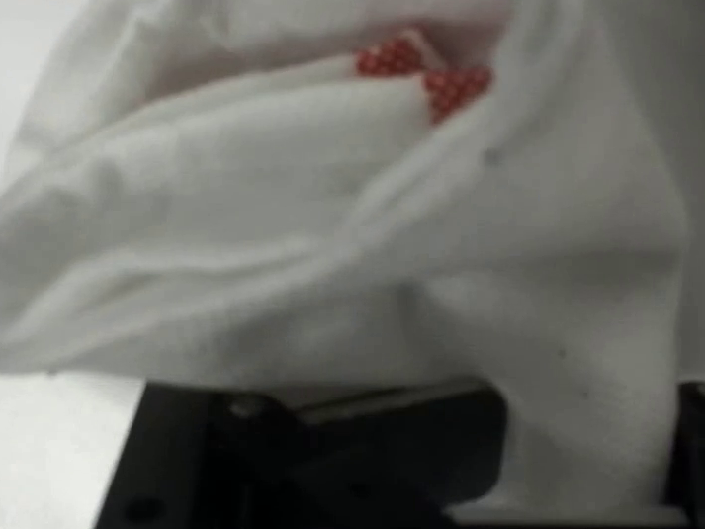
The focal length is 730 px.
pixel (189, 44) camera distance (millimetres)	134
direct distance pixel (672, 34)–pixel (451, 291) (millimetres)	67
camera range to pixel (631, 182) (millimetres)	131
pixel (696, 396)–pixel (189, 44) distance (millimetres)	110
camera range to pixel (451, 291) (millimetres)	132
